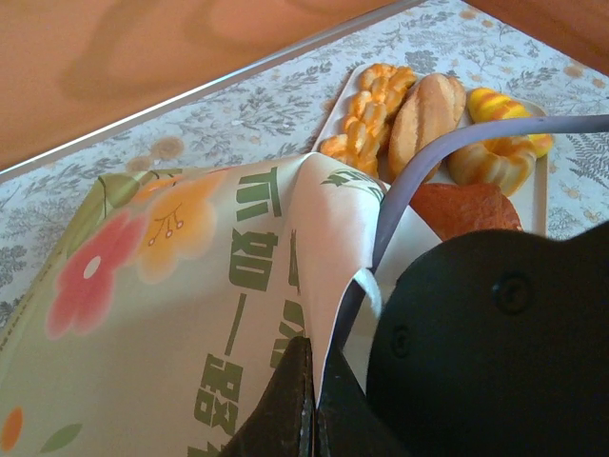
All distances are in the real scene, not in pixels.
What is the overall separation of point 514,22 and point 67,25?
689 mm

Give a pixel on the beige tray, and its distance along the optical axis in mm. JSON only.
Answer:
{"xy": [335, 113], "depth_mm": 484}

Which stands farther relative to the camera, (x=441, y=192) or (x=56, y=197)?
(x=56, y=197)

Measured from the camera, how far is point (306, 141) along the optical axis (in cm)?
46.8

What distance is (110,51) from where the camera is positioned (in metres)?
0.442

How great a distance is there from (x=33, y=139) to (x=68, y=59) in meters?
0.109

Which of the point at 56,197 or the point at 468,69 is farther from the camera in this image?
the point at 468,69

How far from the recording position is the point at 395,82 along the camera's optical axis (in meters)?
0.491

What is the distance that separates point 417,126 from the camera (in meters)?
0.421

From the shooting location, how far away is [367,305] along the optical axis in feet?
0.310

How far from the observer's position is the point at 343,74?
54.5 cm

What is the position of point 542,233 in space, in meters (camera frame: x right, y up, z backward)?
(0.254, -0.007, -0.393)

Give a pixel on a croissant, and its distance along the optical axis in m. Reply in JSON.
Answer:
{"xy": [495, 157], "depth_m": 0.394}

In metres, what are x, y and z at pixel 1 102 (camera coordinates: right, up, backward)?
(-0.335, 0.138, -0.406)

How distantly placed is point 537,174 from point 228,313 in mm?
434

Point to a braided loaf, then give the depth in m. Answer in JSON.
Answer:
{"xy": [366, 118], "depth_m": 0.452}

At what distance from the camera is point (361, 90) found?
0.502 m

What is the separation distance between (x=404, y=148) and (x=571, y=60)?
0.401 metres

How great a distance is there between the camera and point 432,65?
1.852 ft

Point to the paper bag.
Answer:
(191,315)

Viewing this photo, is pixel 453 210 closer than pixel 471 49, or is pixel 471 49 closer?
pixel 453 210

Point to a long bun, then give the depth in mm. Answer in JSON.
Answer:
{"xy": [423, 109], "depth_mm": 430}
